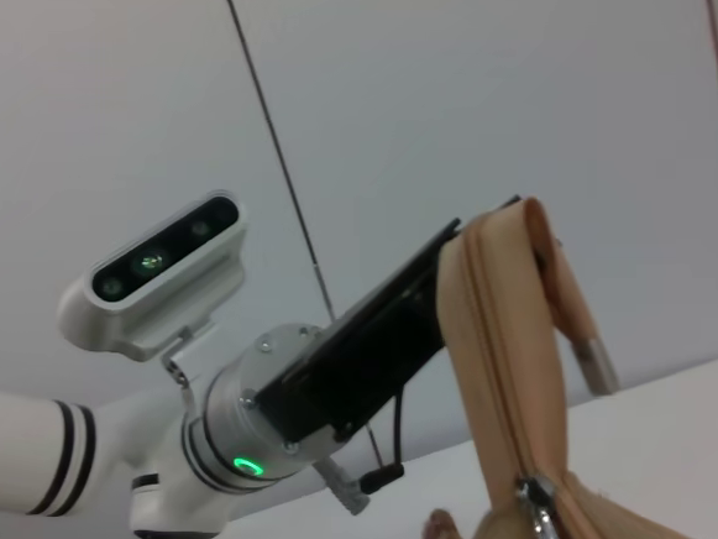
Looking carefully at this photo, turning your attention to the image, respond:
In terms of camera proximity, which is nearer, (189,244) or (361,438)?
(189,244)

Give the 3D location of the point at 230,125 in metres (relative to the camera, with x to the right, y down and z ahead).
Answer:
(-0.109, -0.122, 0.638)

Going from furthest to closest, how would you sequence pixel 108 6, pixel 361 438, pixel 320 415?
pixel 361 438, pixel 108 6, pixel 320 415

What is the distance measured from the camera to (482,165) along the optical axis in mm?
662

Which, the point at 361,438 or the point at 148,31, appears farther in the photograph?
the point at 361,438

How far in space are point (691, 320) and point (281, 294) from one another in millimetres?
392

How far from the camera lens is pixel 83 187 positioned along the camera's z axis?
0.64 meters

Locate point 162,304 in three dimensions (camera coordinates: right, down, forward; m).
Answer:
(-0.080, 0.014, 0.308)

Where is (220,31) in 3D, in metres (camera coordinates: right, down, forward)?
(-0.113, -0.195, 0.616)

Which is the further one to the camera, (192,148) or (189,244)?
(192,148)

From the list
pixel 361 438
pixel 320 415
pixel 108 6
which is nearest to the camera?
pixel 320 415

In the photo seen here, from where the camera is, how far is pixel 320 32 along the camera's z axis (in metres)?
0.62

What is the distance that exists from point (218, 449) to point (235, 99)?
39.4 cm

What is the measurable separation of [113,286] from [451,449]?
489 millimetres

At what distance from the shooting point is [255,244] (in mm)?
669

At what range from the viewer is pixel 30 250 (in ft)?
2.16

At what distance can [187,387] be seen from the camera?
1.047ft

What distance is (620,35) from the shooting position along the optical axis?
0.64 meters

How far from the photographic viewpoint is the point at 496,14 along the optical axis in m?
0.63

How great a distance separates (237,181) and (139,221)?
0.305 ft

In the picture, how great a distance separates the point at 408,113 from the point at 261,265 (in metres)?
0.19

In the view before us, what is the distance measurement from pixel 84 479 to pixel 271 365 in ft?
0.42

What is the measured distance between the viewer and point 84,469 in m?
0.36
